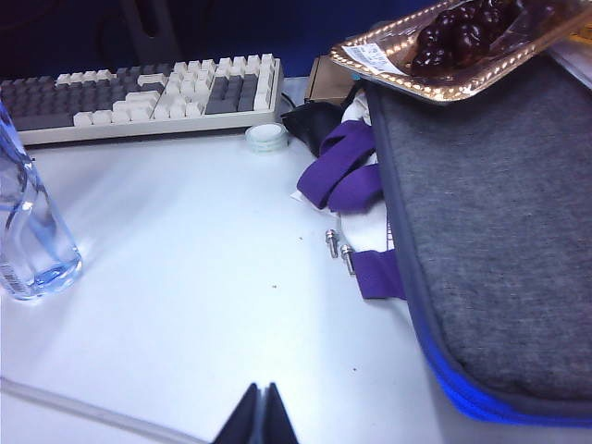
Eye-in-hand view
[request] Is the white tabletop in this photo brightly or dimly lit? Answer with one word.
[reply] Brightly
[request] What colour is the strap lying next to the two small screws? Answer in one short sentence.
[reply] The strap is purple.
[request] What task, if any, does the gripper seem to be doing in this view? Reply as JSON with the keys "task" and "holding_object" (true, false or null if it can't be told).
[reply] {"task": "unclear, possibly hovering over a cluttered desk", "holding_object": false}
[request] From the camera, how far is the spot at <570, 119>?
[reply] Around 28.8cm.
